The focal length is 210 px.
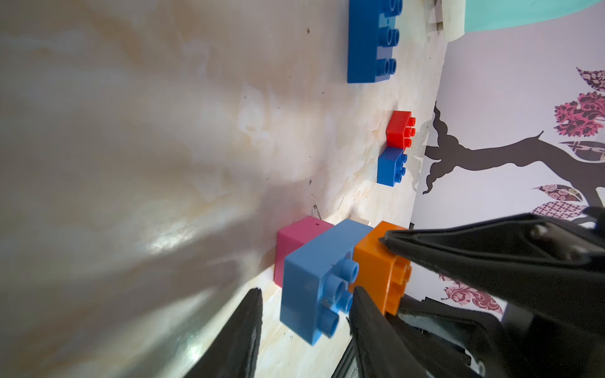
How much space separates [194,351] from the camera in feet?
0.279

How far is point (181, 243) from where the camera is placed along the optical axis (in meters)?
0.071

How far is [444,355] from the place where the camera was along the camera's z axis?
0.099 metres

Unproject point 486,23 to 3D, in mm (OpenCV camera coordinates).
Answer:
(274, -222, 316)

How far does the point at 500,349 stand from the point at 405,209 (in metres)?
0.408

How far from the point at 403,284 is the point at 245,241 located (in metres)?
0.085

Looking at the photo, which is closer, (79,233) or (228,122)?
(79,233)

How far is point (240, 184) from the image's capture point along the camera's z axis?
8.7 cm

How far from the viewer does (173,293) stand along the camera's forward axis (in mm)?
73

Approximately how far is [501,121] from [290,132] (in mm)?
657

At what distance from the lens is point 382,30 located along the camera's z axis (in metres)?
0.125

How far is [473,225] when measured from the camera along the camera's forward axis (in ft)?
0.362

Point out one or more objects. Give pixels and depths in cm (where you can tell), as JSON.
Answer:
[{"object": "light-blue oblong plastic brick", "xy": [311, 278], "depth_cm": 8.4}, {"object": "pink square plastic brick", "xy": [296, 246]}]

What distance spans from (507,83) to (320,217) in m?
0.637

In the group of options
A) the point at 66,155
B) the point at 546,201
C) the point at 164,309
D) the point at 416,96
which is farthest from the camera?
the point at 546,201

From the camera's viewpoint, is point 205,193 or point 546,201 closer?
point 205,193

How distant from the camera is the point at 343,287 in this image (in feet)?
0.294

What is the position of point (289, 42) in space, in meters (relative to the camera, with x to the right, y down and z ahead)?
(-0.007, -0.057, 0.092)
